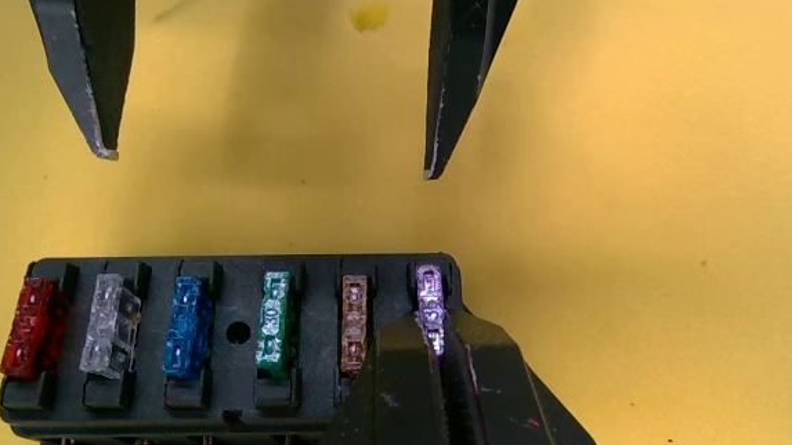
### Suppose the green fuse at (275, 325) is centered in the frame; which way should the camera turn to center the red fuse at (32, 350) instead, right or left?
left

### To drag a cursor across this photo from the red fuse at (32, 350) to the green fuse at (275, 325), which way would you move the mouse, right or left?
right

